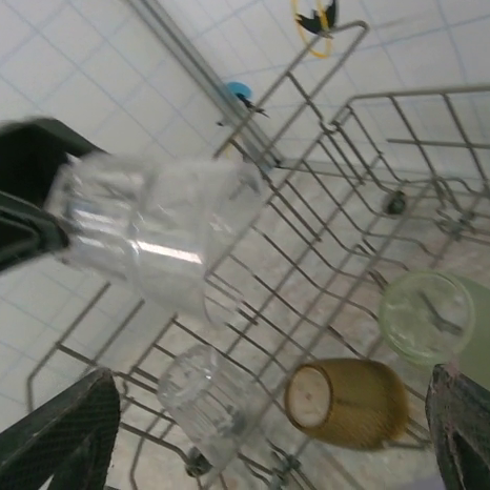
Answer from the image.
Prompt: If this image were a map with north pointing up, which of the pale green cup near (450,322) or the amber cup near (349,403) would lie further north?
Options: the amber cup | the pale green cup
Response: the pale green cup

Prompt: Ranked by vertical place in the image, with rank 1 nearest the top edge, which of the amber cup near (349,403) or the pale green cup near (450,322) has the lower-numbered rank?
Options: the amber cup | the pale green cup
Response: the pale green cup

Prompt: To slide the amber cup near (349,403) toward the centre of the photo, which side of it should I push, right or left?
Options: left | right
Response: right

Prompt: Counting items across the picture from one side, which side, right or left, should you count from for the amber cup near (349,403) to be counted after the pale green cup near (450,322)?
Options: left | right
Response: right

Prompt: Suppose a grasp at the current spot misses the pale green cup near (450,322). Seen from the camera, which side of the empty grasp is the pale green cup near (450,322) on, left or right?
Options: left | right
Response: right

